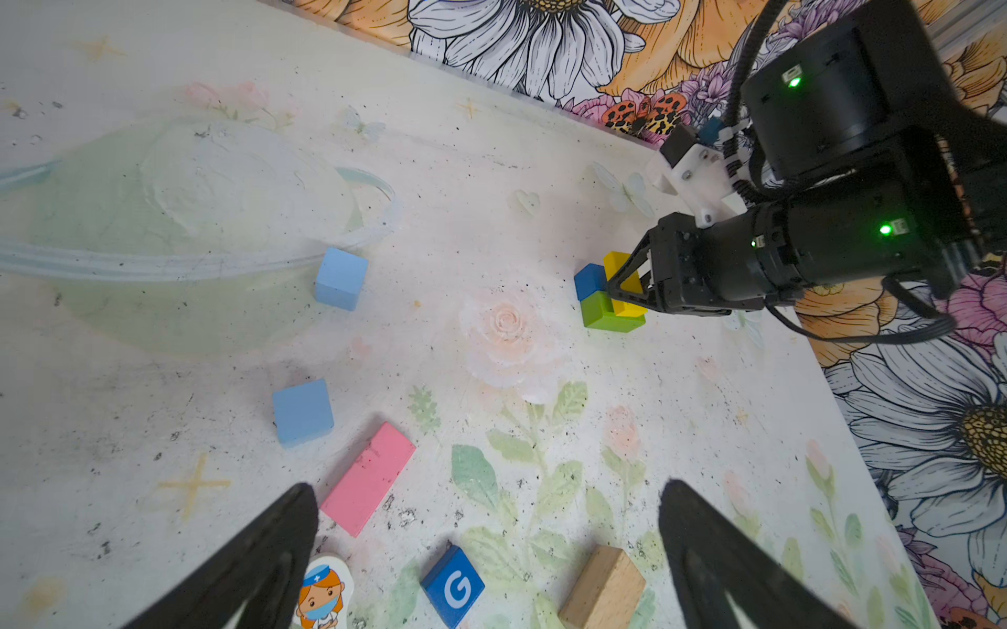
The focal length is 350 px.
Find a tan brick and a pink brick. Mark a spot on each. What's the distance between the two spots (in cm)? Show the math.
Tan brick: at (602, 588), depth ≈ 25.2 cm
Pink brick: at (368, 477), depth ≈ 22.9 cm
Offset in the image plane ≈ 18.0 cm
Depth offset = 25.2 - 22.9 = 2.3 cm
Total distance = √(offset in the image plane² + depth offset²) = √(18.0² + 2.3²) = 18.1 cm
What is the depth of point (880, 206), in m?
0.178
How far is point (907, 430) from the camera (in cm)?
53.3
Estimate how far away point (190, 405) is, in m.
0.217
